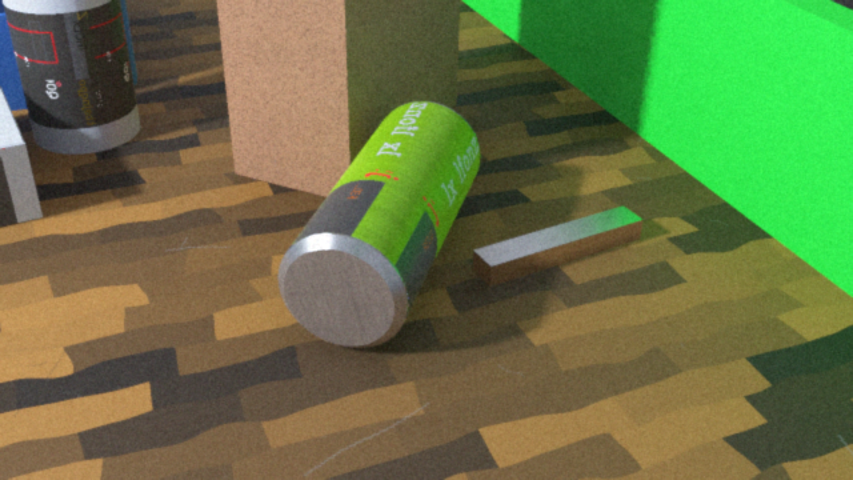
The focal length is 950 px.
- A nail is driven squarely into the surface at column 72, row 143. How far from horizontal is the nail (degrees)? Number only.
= 0
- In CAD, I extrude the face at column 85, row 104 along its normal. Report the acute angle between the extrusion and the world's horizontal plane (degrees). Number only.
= 0
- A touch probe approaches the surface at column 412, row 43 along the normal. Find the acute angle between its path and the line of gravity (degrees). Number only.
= 90
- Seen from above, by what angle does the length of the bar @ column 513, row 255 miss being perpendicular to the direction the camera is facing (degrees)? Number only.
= 29
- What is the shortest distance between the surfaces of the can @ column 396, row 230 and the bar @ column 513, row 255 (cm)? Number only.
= 1.4
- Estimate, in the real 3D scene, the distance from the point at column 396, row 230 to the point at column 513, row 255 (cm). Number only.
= 7.4
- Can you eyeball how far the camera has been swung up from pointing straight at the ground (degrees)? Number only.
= 58
